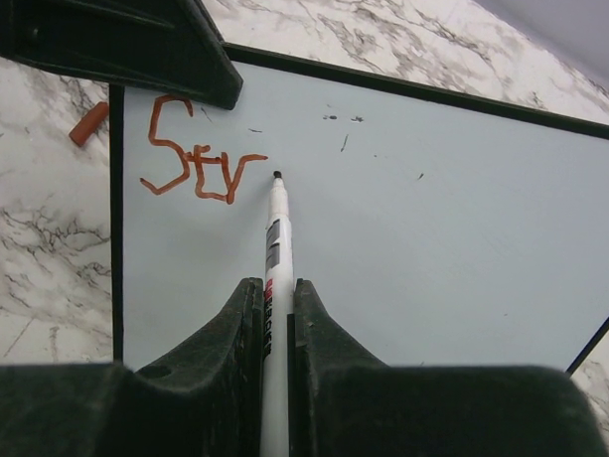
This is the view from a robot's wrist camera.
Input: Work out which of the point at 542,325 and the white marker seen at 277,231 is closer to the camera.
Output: The white marker seen at 277,231
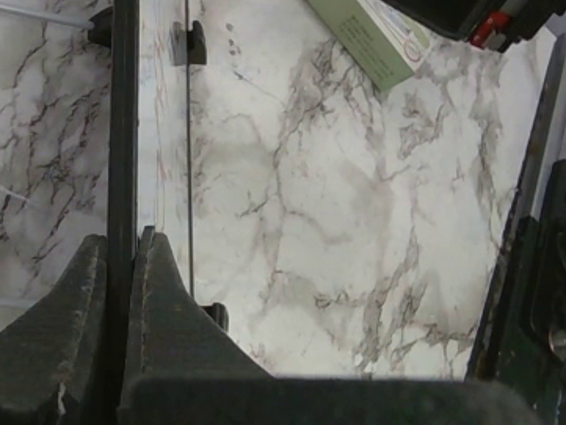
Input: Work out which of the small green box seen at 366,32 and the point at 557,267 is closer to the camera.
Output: The small green box seen at 366,32
